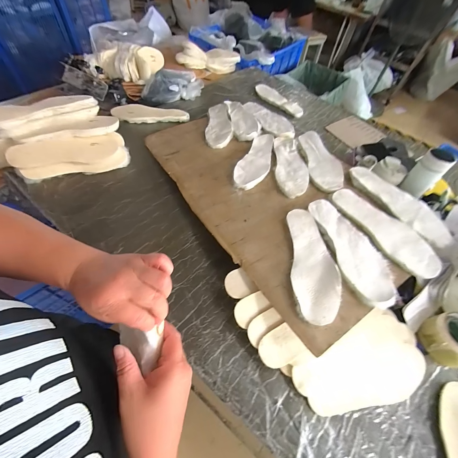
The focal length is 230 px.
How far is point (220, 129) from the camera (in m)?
0.84
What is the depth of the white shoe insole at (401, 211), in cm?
58.6
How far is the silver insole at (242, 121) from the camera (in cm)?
86.0
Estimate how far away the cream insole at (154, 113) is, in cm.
89.8
